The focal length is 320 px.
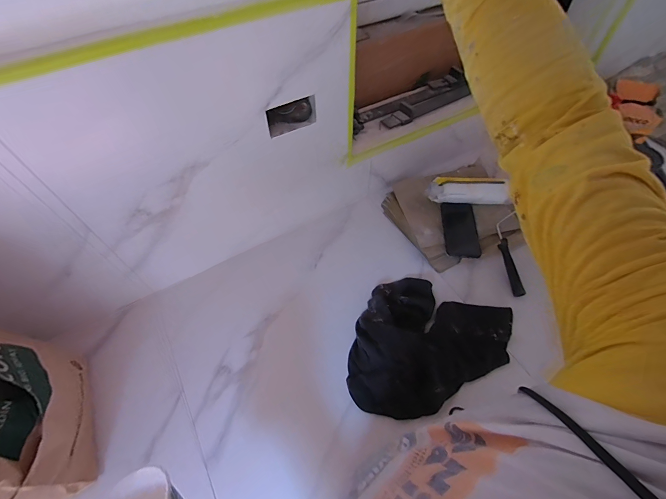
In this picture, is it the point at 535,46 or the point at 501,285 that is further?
the point at 501,285

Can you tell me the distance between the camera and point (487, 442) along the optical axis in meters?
0.23

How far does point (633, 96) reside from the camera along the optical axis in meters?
1.05

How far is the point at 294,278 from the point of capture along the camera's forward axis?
2.919ft

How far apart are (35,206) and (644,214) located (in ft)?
2.42

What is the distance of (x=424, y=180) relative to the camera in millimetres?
945

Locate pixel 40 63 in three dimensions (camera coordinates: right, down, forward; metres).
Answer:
(-0.416, -0.265, 0.460)

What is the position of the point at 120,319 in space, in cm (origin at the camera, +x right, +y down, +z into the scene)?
(-47.1, 15.5, 71.4)

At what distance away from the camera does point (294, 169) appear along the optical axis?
0.87 m

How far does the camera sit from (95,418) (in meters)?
0.62

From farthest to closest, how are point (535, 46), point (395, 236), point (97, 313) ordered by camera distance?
point (395, 236) → point (97, 313) → point (535, 46)

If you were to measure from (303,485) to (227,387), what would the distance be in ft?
0.75

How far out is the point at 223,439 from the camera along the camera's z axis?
0.60 m

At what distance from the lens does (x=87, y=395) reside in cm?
60.8

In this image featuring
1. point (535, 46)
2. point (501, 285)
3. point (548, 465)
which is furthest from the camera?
point (501, 285)

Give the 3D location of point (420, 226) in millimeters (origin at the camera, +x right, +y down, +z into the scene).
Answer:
(231, -60, 848)

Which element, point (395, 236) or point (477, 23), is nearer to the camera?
point (477, 23)

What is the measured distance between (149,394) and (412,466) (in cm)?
57.9

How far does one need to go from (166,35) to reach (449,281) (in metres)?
0.74

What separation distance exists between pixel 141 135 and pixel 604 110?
71.9 cm

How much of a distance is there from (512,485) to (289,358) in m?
0.53

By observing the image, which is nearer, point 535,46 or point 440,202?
point 535,46

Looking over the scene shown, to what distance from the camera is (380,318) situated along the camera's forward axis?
663 mm
